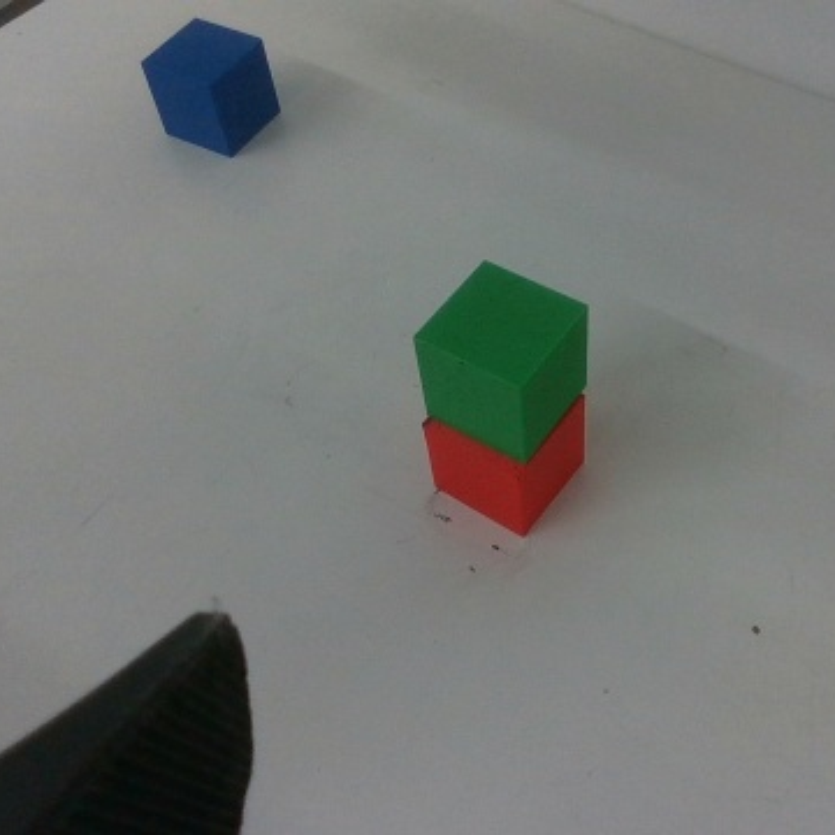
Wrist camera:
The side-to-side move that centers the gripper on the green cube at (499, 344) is 1 centimetre to the left.
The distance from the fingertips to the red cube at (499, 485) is 33 centimetres.
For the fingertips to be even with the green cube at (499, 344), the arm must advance 28 centimetres.
